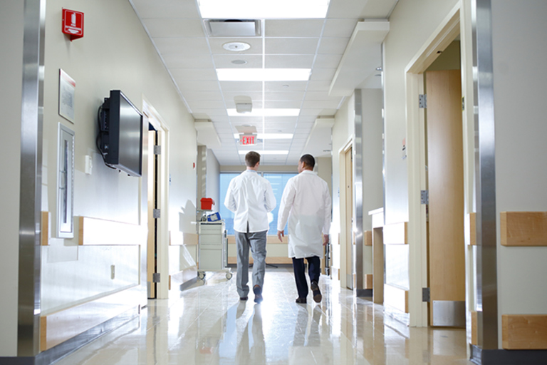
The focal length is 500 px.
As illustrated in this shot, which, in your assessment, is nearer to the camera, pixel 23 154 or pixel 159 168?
pixel 23 154

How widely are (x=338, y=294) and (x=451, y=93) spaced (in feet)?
10.5

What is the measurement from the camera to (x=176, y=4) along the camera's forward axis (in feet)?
14.3

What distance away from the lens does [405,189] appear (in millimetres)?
4070

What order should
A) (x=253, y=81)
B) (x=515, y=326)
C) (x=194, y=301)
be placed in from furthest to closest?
(x=253, y=81) → (x=194, y=301) → (x=515, y=326)

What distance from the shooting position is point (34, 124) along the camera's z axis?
8.29 ft

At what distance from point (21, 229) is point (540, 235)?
8.53 feet

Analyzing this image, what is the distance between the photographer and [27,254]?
97.2 inches

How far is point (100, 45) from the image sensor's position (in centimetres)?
354

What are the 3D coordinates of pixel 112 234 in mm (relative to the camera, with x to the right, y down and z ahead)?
(-1199, 385, 3770)

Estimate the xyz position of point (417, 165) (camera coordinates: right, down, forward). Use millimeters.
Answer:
(1127, -136, 3947)

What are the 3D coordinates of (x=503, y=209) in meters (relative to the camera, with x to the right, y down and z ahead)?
(1.18, 0.14, 2.59)

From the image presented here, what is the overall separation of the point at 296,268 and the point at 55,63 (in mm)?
3033

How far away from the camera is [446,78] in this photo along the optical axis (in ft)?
13.3

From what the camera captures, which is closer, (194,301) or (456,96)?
(456,96)

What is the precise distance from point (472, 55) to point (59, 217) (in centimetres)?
241

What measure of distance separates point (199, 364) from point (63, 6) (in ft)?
6.92

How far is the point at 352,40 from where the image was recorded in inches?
196

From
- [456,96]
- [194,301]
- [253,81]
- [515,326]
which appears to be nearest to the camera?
[515,326]

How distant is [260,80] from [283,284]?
297cm

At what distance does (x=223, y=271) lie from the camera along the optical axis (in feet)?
28.2

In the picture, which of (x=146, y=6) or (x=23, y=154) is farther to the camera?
(x=146, y=6)

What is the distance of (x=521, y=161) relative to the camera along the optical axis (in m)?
2.61
